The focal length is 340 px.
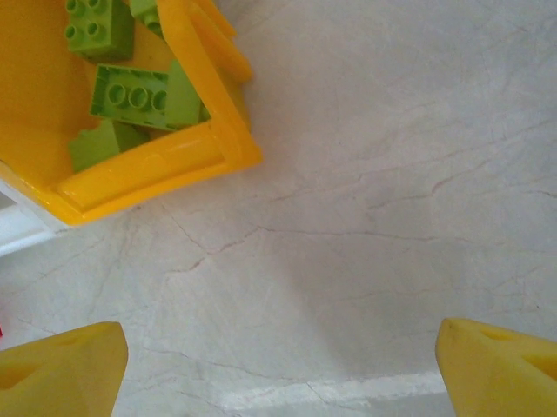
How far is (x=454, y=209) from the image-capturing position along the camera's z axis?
0.523 feet

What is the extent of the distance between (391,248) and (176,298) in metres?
0.129

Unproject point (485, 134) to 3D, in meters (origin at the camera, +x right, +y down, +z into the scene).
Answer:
(0.097, -0.035, 0.155)

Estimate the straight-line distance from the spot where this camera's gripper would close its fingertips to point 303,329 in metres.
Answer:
0.096

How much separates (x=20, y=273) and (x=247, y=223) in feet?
0.618

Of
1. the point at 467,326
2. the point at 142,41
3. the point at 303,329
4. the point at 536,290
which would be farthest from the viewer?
the point at 142,41

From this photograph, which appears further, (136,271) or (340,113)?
(136,271)

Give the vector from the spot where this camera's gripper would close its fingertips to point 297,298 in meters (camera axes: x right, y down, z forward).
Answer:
(0.011, 0.013, 0.091)

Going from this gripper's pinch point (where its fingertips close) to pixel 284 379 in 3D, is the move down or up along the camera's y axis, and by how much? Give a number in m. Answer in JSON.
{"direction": "down", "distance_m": 0.058}

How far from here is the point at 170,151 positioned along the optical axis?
160mm

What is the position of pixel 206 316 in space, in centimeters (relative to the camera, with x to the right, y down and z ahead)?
(-4.0, 6.3, 20.2)

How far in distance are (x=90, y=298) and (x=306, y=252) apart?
6.11 inches

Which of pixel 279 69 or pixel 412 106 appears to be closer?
pixel 412 106

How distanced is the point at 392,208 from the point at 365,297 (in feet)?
0.155

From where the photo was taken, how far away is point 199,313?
203mm

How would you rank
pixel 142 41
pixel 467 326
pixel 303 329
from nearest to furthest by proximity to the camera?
pixel 467 326 < pixel 303 329 < pixel 142 41

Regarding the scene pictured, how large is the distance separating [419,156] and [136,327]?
19.6 centimetres

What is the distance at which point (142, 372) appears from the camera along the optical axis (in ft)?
0.713

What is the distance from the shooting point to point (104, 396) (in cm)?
8.3

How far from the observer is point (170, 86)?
16.7 centimetres

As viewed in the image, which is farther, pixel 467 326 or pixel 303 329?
pixel 303 329

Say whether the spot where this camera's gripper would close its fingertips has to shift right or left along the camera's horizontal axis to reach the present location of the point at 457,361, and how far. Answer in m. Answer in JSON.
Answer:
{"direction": "right", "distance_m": 0.044}

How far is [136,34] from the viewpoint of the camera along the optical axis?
211 mm

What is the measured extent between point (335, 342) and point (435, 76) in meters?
0.142

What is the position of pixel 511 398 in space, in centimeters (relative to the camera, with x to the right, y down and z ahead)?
(4.6, 3.6, 6.5)

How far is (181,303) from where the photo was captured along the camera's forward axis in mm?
208

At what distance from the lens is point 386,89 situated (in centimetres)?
16.9
